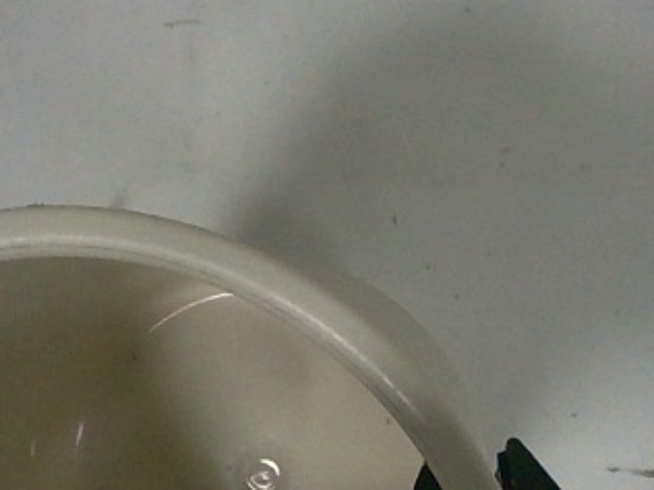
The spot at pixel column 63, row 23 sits 22.6 centimetres from the camera.
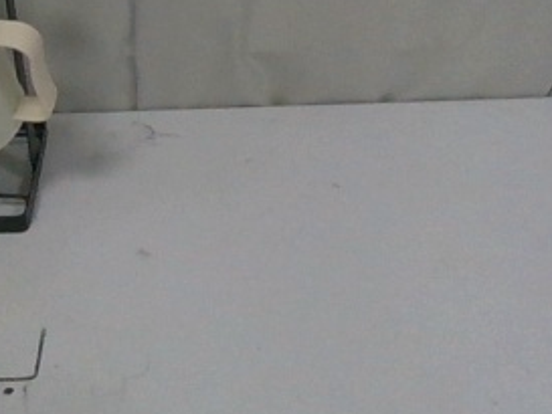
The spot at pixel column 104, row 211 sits 53.7 centimetres from the camera.
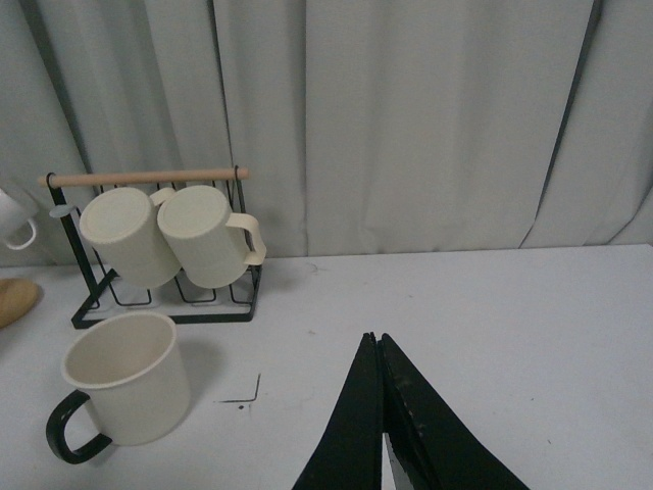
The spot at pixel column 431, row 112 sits 50.3 centimetres from the camera.
